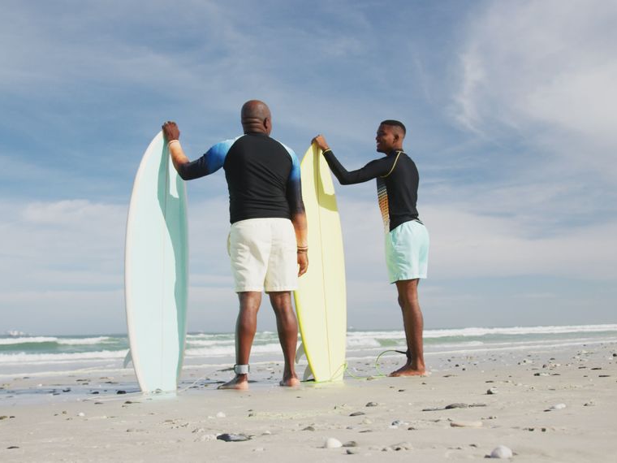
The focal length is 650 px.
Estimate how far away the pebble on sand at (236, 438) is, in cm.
233.6
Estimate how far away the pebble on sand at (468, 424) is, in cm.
237.9
